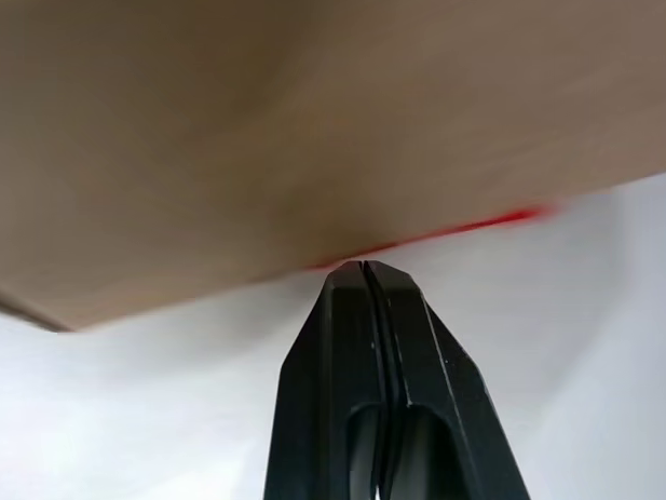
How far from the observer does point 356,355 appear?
0.207 feet

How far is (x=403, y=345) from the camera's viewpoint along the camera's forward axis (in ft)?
0.212

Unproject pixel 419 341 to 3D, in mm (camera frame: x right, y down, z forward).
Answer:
(13, 14, 65)

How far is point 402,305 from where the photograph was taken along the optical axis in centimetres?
7.2

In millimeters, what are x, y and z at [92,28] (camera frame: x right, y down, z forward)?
(-28, -26, 49)

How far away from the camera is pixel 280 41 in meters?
0.058

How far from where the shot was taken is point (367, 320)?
0.069 metres

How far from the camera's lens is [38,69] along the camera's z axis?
2.13 inches

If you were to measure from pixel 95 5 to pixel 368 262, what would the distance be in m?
0.056

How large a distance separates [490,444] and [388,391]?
0.015 metres

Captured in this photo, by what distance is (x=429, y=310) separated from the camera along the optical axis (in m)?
0.071

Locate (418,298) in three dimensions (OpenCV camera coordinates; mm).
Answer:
(15, 8, 74)

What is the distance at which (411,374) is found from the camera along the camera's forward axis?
0.199ft

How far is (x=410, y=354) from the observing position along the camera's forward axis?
0.063m

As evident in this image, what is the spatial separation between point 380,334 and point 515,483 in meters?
0.027
